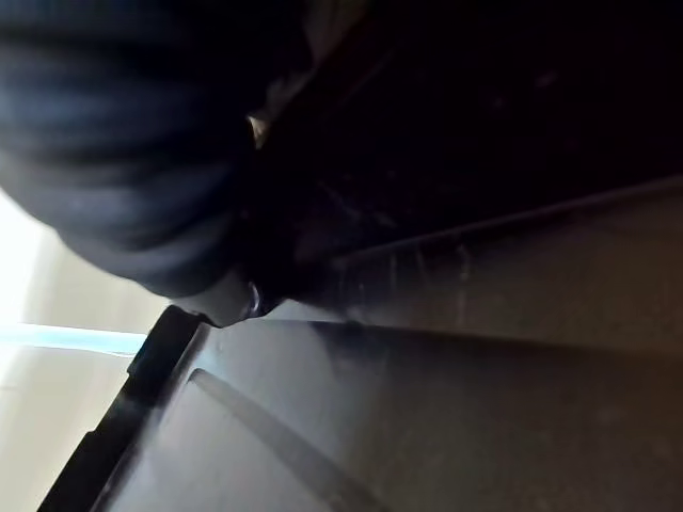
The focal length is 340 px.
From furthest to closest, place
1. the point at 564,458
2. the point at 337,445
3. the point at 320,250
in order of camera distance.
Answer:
the point at 320,250 → the point at 337,445 → the point at 564,458

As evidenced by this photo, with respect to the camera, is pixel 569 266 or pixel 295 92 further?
pixel 295 92

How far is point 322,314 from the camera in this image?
8.8 centimetres

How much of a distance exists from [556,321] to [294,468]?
58mm

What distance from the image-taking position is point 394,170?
0.07 metres

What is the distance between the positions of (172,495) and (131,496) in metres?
0.03

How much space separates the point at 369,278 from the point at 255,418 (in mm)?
50

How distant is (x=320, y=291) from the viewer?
0.303 feet

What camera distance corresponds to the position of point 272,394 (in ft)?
0.30

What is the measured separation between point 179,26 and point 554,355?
0.07 m

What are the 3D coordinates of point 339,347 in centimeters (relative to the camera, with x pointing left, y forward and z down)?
(-0.3, 7.7, 1.7)

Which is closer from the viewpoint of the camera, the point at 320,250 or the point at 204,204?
the point at 204,204

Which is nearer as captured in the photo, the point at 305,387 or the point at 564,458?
the point at 564,458

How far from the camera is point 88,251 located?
0.08 metres

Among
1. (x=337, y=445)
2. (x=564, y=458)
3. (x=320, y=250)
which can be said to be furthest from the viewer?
(x=320, y=250)

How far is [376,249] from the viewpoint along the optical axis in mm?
81

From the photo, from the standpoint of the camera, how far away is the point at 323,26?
0.239 feet

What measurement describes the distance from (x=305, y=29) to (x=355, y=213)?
4.1 cm

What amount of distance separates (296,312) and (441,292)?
0.159ft

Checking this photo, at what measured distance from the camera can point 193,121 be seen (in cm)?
6.1

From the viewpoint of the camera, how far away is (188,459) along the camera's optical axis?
4.66 inches

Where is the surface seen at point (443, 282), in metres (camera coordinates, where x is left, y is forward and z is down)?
(-0.022, 0.062, 0.002)

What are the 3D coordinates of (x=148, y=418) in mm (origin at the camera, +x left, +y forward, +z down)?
(84, 161, 70)
